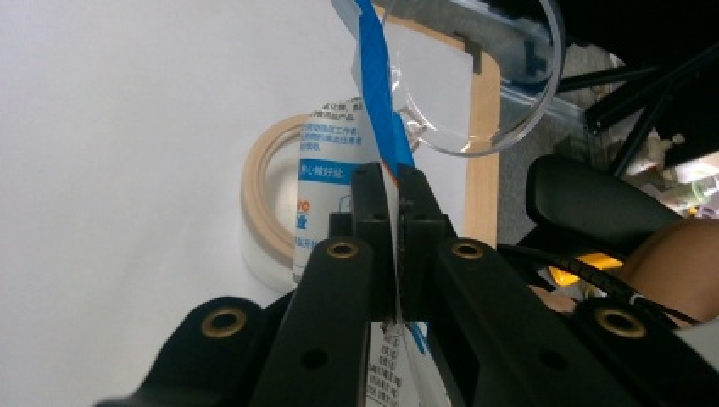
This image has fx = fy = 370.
In this picture, how far from the camera is the surface at (x=202, y=100), in centimetres?
=> 27.2 cm.
Which is the closer of the two, the surface at (x=450, y=204) or the surface at (x=22, y=226)?
=> Closer: the surface at (x=22, y=226)
What is the distance between the camera and the surface at (x=136, y=267), in centimetres?
=> The camera is 22.0 cm from the surface at (x=136, y=267).
